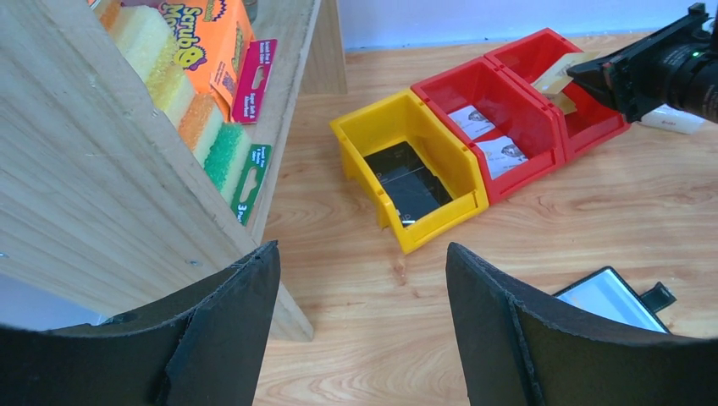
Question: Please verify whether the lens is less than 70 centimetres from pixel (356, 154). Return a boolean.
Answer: True

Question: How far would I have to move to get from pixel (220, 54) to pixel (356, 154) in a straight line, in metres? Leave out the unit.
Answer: 0.199

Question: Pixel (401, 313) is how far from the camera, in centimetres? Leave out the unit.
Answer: 40.0

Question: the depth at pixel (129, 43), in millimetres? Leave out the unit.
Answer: 161

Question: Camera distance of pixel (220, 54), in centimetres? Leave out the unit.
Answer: 24.8

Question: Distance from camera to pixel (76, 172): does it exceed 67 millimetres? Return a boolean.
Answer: True

